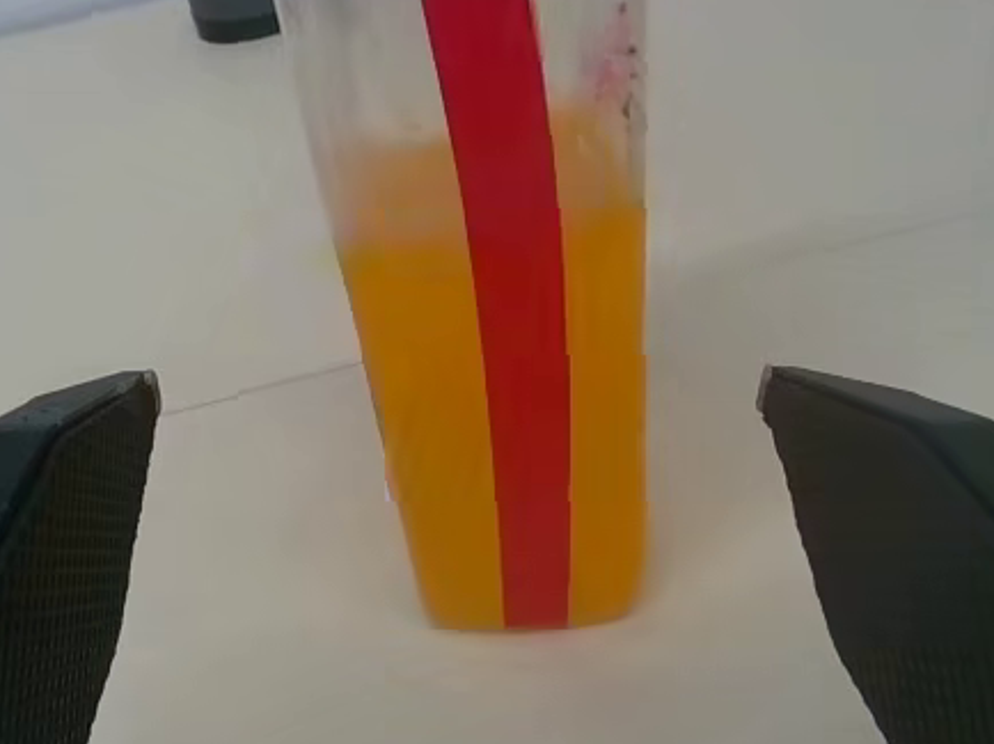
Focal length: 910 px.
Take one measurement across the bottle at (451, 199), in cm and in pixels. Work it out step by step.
True size ≈ 4.0 cm
Edges: (326, 199), (642, 199)
Size in the image = 642 - 326 = 316 px
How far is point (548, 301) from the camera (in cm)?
12.0
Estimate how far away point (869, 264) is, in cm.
21.9
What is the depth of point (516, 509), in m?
0.14
